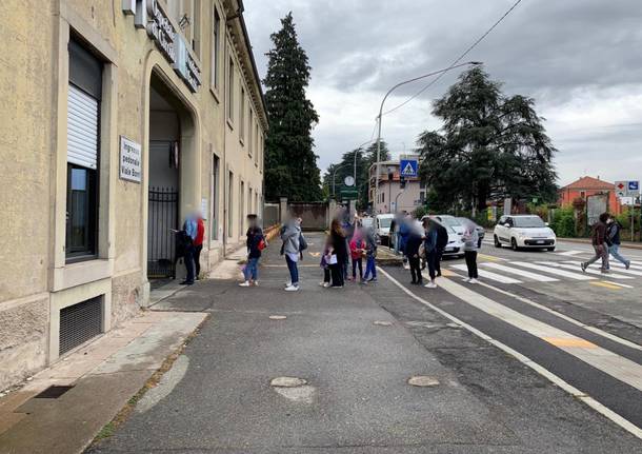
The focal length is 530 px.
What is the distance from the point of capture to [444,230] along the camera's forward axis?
12961mm

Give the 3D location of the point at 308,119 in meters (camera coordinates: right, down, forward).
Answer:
(-1.17, -10.39, 51.03)

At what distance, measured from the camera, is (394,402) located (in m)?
4.48

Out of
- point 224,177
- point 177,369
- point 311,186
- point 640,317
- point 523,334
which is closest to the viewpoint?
point 177,369

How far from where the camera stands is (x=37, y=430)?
148 inches

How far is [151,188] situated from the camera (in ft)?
41.3

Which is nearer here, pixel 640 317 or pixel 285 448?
pixel 285 448

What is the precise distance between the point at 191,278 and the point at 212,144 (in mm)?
4106

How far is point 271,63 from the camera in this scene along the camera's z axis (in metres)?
52.0

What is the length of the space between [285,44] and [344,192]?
36.1 meters

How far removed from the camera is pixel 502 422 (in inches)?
161

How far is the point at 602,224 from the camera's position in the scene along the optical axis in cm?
1418

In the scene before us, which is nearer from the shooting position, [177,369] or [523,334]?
[177,369]

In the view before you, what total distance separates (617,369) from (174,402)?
4.61m

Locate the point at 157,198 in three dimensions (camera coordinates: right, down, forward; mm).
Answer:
(-3886, -675, 12523)

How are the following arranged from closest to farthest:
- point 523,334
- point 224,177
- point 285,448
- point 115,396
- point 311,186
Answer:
1. point 285,448
2. point 115,396
3. point 523,334
4. point 224,177
5. point 311,186

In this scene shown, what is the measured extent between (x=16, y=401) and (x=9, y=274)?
1.05m

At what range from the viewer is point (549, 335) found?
24.1 ft

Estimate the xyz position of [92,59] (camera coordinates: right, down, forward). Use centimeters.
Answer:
(-277, -203, 638)

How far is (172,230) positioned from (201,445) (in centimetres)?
945

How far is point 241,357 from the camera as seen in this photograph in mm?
5836

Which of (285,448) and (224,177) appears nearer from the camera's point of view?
(285,448)

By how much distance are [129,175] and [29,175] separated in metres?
2.69
